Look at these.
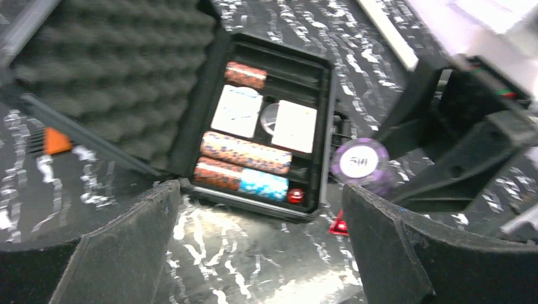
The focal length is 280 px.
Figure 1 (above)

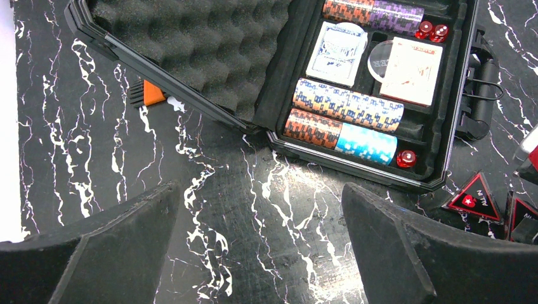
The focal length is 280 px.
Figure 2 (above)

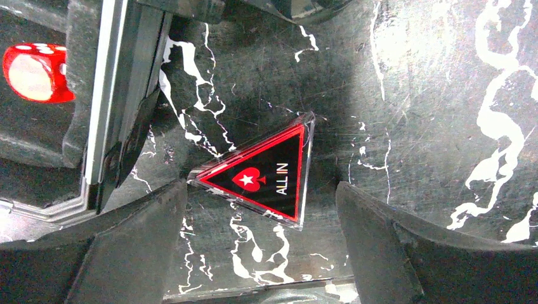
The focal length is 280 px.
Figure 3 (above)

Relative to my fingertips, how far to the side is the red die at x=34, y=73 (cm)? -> Left by 7.6 cm
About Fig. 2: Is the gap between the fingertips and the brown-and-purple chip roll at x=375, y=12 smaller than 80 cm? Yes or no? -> Yes
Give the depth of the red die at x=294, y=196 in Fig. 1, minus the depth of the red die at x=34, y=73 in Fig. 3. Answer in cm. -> 34.0 cm
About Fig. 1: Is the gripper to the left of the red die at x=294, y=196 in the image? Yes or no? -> Yes
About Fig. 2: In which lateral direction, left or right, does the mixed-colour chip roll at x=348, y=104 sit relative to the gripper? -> Right
